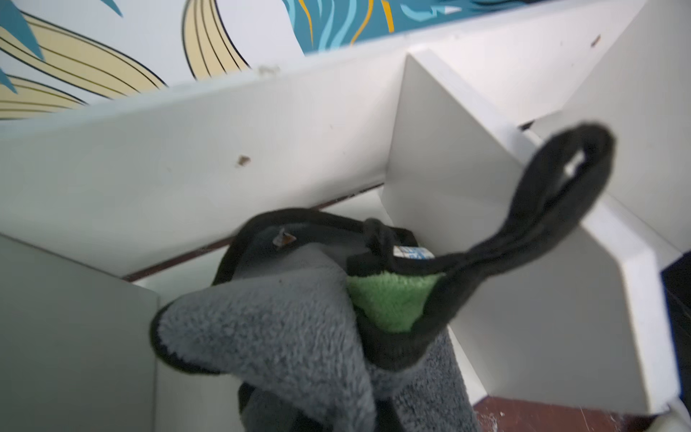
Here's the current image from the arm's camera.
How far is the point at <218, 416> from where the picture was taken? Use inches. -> Seen from the camera, the point at <218, 416> lies at a depth of 5.1 inches.
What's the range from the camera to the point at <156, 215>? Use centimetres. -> From the viewpoint of this photo, the point at <156, 215> is 11.9 centimetres away.
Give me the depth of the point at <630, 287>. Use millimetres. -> The point at <630, 287> is at a depth of 59 millimetres.
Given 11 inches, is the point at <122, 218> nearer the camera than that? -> Yes.
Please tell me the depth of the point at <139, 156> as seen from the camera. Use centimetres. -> In this image, the depth of the point at <139, 156> is roughly 9.6 centimetres.
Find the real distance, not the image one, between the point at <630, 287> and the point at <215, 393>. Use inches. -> From the point at <630, 287> to the point at <215, 393> it is 7.0 inches.
